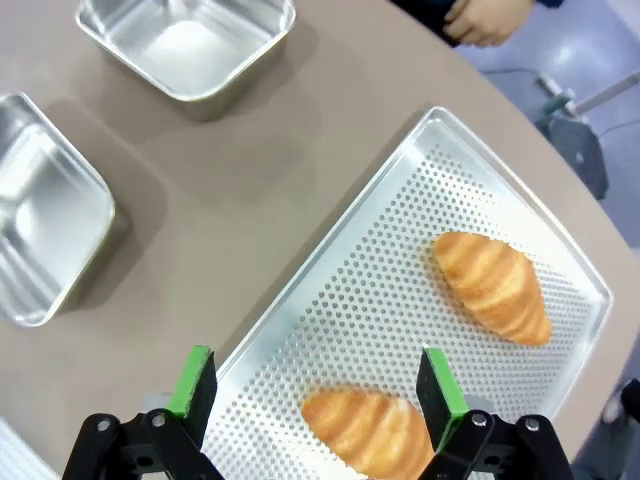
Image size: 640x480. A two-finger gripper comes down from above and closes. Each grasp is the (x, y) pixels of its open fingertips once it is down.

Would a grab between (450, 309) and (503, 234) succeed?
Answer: Yes

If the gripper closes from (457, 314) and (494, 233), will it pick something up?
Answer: Yes

